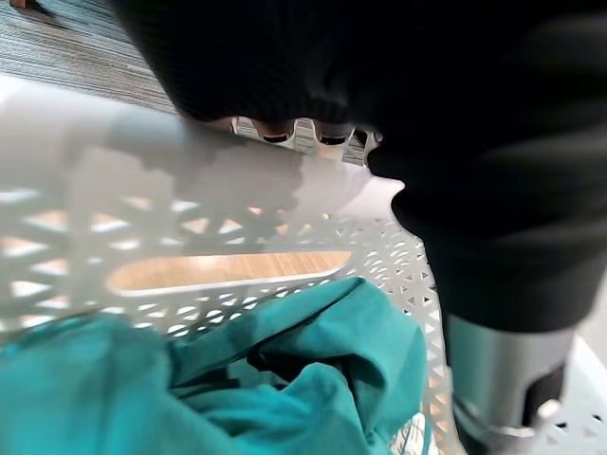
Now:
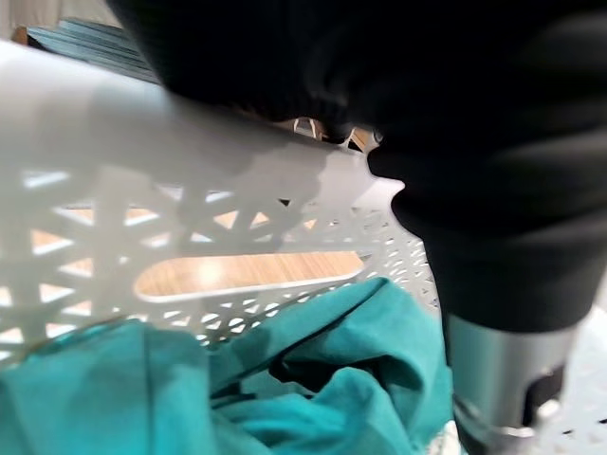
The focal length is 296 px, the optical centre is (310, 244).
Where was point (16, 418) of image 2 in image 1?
out of view
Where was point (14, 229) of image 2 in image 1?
out of view
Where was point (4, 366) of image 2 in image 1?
out of view
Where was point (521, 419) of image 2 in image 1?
on the gripper
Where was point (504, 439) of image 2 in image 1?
on the gripper
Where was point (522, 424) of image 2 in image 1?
on the gripper
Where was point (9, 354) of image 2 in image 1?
out of view
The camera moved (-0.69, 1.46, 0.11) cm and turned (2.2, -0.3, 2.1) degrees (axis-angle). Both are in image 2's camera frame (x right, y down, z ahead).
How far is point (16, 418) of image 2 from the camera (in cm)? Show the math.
In image 1: out of view, so can't triangulate
Depth by eye ≈ 7.8 cm
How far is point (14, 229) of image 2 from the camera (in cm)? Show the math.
In image 1: out of view, so can't triangulate
Depth by eye ≈ 6.4 cm
